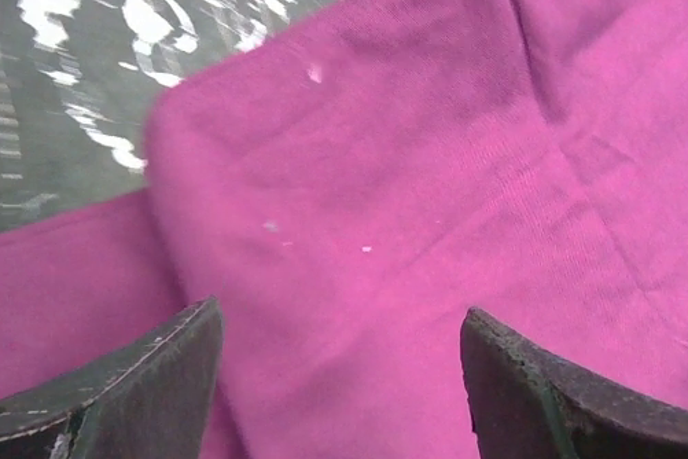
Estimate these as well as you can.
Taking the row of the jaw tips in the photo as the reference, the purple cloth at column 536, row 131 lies above it.
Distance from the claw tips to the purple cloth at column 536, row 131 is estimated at 138 mm.
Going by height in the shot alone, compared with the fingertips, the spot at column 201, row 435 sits lower.
